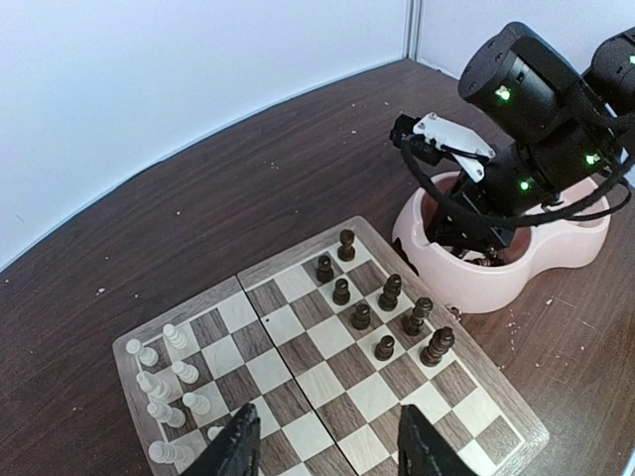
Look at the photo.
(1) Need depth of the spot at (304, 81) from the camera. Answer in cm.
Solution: 59.3
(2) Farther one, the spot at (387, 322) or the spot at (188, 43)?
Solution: spot at (188, 43)
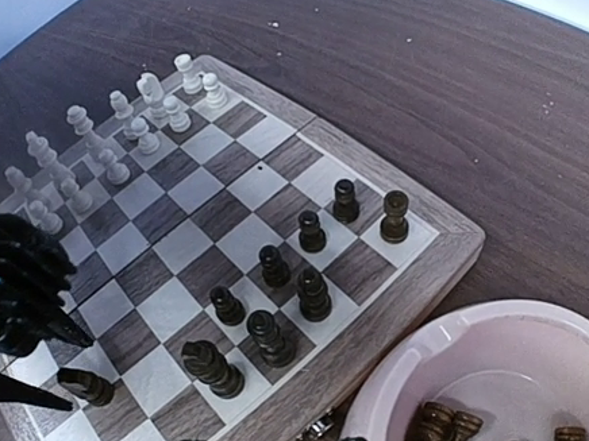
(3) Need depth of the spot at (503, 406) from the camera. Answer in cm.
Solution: 21.3
